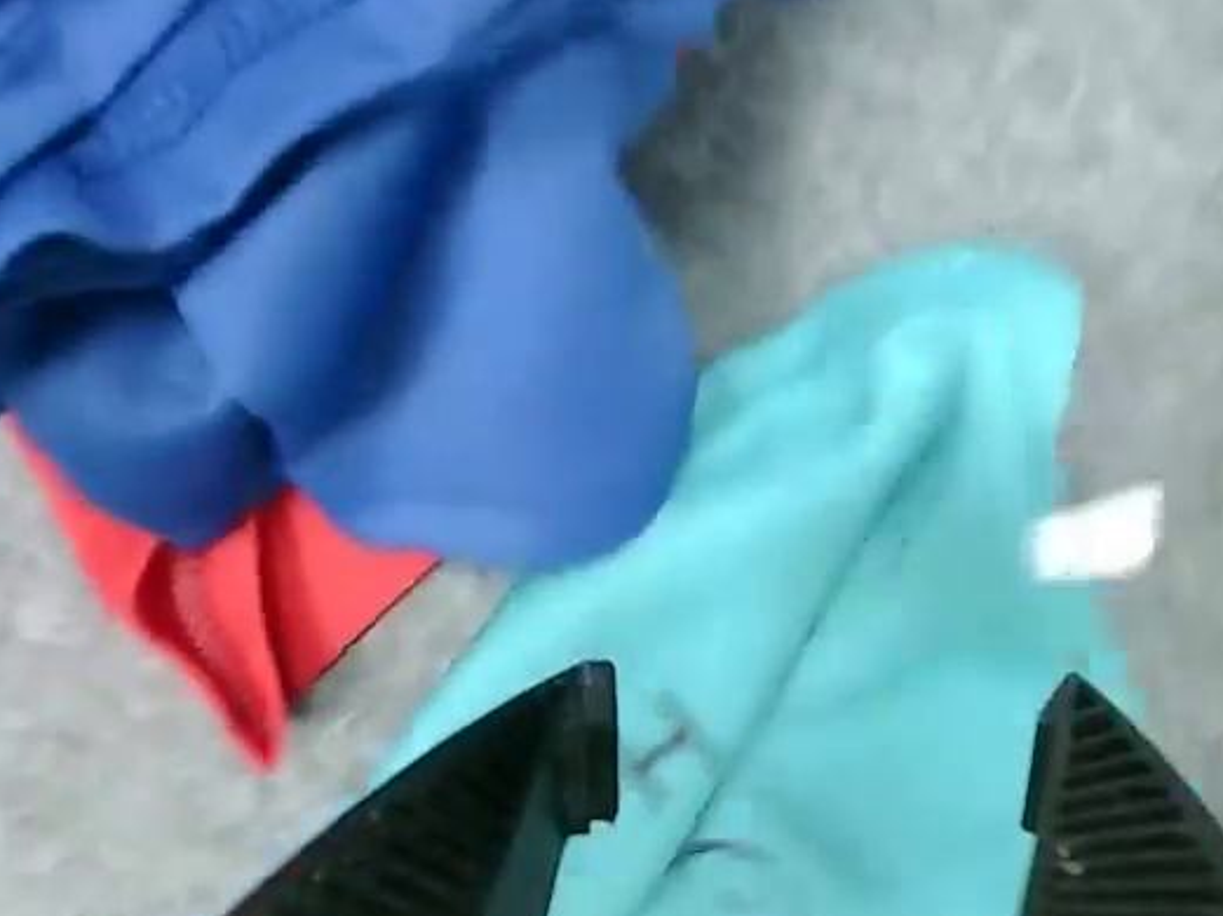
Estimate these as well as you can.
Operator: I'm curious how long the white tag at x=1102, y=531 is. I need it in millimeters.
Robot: 26 millimetres
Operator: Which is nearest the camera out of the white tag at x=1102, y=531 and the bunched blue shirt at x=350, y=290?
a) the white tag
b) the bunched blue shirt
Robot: b
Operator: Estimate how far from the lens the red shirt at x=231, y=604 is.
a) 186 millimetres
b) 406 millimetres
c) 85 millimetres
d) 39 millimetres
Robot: a
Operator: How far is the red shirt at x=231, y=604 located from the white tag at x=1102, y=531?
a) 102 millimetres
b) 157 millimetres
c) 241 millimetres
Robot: b
